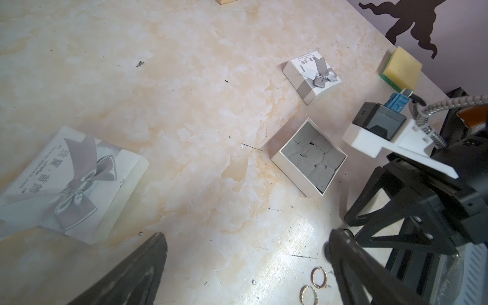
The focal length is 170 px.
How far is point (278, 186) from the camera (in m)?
0.229
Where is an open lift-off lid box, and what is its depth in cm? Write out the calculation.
Location: (308, 158)
Opposite edges: (291, 180), (330, 141)
Size in the image = sqrt((330 - 291)**2 + (180 - 141)**2) = 55 px
Real size ~ 7.7 cm
Distance = focal length * real size / size in the image = 170 * 7.7 / 55 = 23.8 cm
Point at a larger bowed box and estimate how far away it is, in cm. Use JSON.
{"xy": [71, 182], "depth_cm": 13.9}
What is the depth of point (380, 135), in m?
0.165
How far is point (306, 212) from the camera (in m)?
0.226
